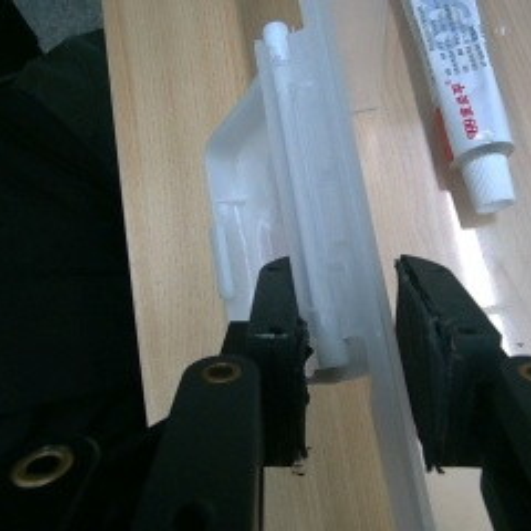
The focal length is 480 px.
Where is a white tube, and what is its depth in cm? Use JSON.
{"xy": [461, 94], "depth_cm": 16.1}
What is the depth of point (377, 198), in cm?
17.9
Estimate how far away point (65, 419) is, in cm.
20.2
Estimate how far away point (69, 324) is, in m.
0.210
